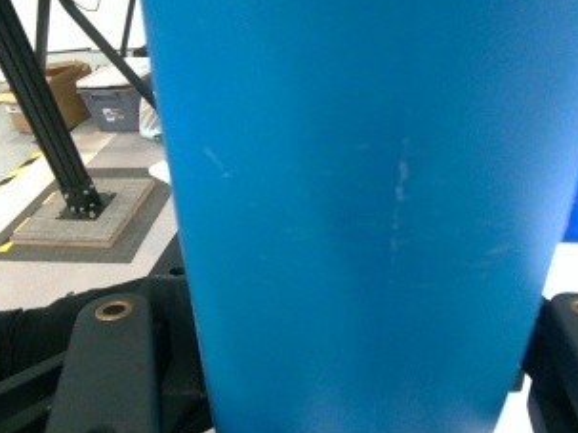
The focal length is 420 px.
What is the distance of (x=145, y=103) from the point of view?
2.098m

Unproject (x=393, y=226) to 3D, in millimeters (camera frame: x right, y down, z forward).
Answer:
(12, 1, 46)

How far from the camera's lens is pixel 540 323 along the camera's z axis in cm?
7.5

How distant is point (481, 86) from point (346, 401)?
47 millimetres

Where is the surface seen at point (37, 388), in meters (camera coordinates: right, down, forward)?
(-0.042, 0.029, 0.070)

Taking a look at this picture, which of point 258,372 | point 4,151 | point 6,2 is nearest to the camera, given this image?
point 258,372

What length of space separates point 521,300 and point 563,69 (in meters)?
0.032

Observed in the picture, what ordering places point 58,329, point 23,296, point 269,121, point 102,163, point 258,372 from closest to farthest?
1. point 269,121
2. point 258,372
3. point 58,329
4. point 23,296
5. point 102,163

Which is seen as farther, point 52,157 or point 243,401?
point 52,157

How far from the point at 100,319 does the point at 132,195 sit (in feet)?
5.729

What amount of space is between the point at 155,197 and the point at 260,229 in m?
1.765

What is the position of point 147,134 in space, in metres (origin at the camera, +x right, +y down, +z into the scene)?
(-0.733, -0.427, 2.145)

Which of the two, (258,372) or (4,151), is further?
(4,151)

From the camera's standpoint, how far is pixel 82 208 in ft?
5.337

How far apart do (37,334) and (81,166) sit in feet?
4.429

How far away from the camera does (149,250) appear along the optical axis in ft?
4.763

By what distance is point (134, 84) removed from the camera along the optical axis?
1876 mm

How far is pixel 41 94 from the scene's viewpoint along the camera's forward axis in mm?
1363

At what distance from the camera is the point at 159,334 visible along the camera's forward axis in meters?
0.080

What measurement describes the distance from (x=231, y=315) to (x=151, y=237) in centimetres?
153.3

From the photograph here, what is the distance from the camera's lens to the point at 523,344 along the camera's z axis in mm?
66

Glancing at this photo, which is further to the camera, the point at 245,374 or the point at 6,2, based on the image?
the point at 6,2

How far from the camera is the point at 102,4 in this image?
2923 mm
